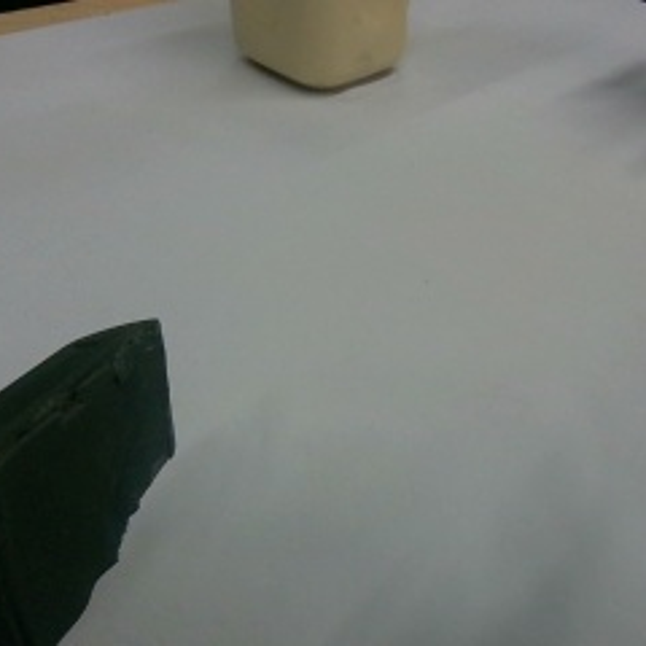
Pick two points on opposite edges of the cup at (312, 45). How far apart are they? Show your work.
Actual span ≈ 9.7 cm
Edges: (238, 45), (405, 45)
Span in the image = 405 − 238 = 167 px
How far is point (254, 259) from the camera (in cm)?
22.5
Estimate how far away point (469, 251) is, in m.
0.242
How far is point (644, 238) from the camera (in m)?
0.262
